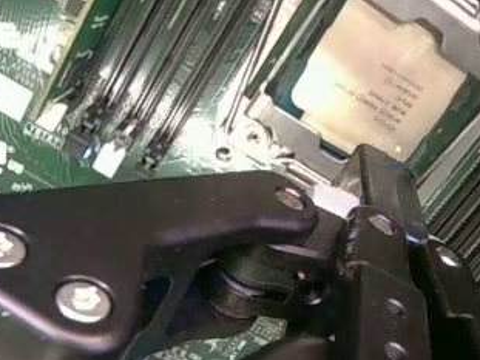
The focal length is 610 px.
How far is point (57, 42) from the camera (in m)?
0.187
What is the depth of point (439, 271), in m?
0.121
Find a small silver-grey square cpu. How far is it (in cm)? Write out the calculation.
Position in the image: (374, 81)
Edges: (335, 146), (416, 24)
Size in pixels = √((416 - 335)² + (146 - 24)²) = 146 px
Physical size ≈ 4.5 cm
Distance = focal length · physical size / size in pixels = 610 · 4.5 / 146 = 18.8 cm
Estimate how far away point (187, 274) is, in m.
0.096
